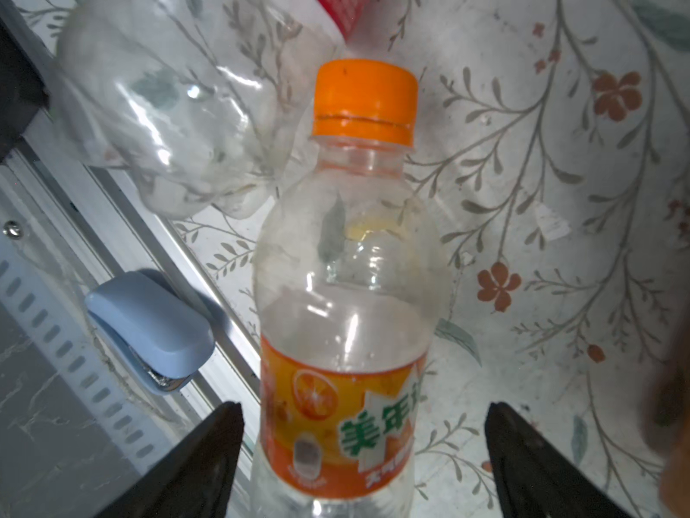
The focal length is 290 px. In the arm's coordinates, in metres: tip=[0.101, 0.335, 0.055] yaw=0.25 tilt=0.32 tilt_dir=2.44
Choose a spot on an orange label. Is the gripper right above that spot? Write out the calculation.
Orange label: at (338, 419)
Spot straight below the gripper: (362, 418)
Offset right in the picture ~ -0.005 m
Offset up in the picture ~ 0.009 m
Picture right, in the arm's axes = (cos(yaw), sin(yaw)) = (cos(0.25), sin(0.25)) = (0.969, 0.247)
Picture up, in the arm's axes = (-sin(yaw), cos(yaw)) = (-0.247, 0.969)
Move = offset right * picture right + offset up * picture up = -0.005 * (0.969, 0.247) + 0.009 * (-0.247, 0.969) = (-0.007, 0.007) m
Goal = tip + move = (0.101, 0.335) + (-0.007, 0.007) = (0.094, 0.342) m
Length of the move = sqrt((-0.007)**2 + 0.007**2) = 0.010 m
Lined up (within 0.02 m)? 0.010 < 0.02, so yes
